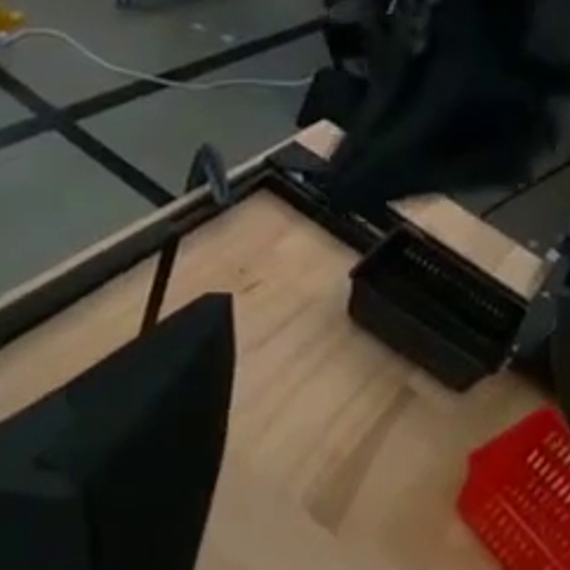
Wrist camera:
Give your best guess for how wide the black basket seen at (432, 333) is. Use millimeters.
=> Something like 158 millimeters.
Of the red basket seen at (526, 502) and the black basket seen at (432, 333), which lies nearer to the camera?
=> The red basket is in front.
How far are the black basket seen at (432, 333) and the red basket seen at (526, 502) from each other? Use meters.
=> Somewhere around 0.162 meters.
